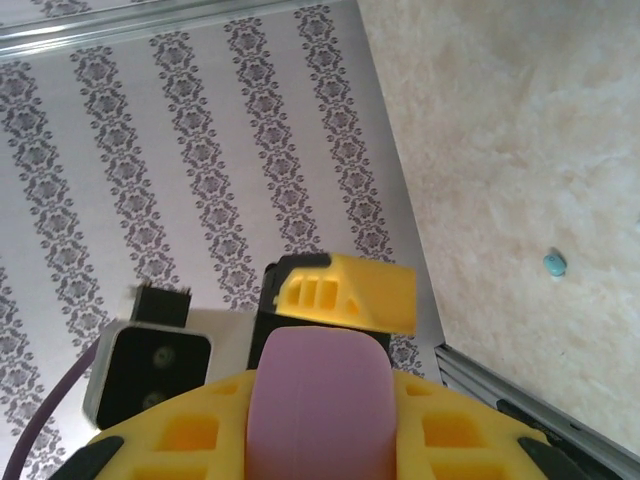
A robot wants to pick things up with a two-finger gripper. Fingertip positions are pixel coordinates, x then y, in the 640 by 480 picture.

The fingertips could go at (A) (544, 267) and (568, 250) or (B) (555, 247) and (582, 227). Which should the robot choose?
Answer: A

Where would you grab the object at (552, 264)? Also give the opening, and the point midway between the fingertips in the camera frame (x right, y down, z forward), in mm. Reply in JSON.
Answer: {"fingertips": [[546, 276], [573, 249]], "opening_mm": 55, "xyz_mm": [234, 19, 383]}

